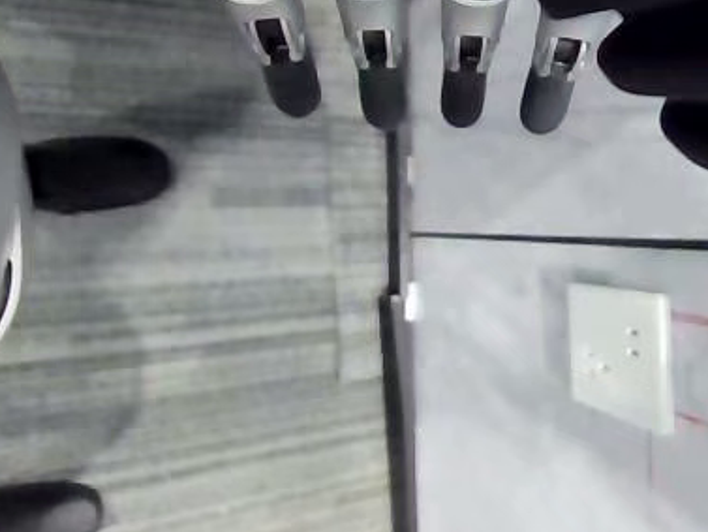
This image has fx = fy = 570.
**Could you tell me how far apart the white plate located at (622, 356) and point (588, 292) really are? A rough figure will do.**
5 centimetres

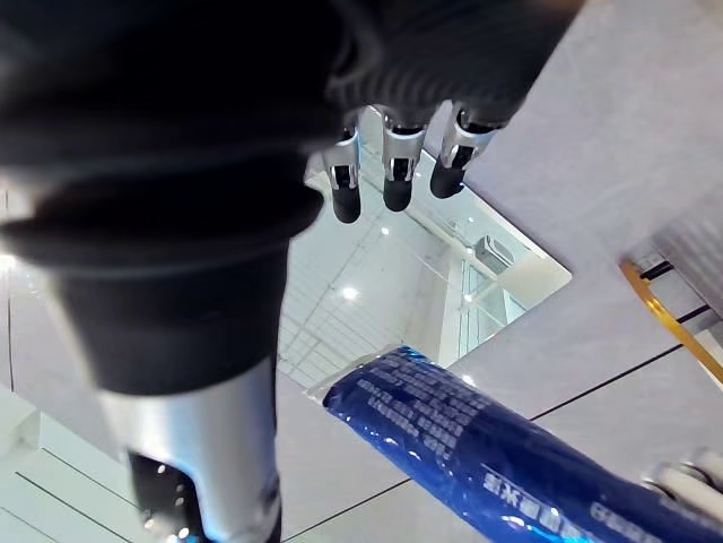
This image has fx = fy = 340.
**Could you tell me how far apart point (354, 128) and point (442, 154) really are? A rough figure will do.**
6 centimetres

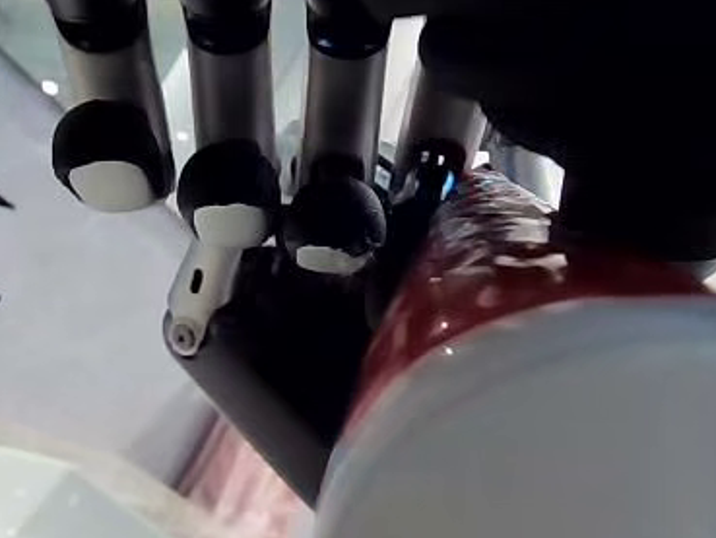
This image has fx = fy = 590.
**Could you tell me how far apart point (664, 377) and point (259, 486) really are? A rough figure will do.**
93 centimetres

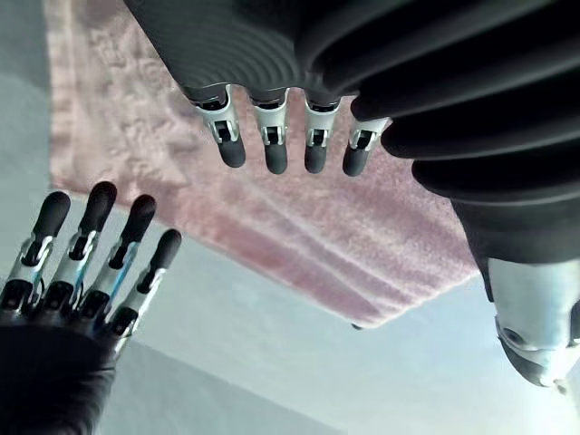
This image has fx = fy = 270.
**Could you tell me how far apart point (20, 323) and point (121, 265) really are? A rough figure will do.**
6 centimetres

